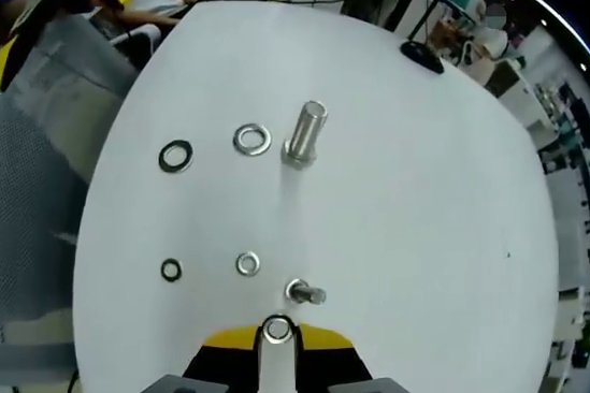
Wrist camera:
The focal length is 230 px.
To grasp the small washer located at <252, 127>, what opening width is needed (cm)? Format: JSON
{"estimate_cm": 3.5}
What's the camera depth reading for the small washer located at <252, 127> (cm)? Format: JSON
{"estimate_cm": 20.3}
